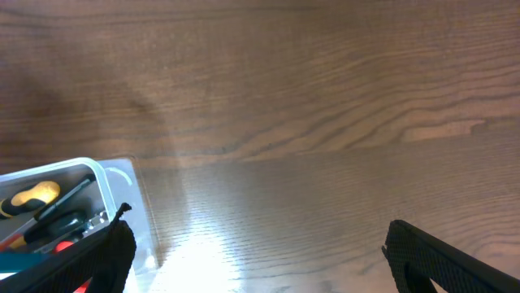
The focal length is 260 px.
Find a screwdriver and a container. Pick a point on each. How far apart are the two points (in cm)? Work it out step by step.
Screwdriver: pixel (29, 199), depth ≈ 31.5 cm
Container: pixel (114, 190), depth ≈ 34.9 cm
Offset in the image plane ≈ 8.5 cm
Depth offset = 34.9 - 31.5 = 3.4 cm
Distance = √(offset in the image plane² + depth offset²) = √(8.5² + 3.4²) = 9.2 cm
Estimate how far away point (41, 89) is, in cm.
33.9
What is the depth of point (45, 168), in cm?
34.1
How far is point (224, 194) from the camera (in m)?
0.355
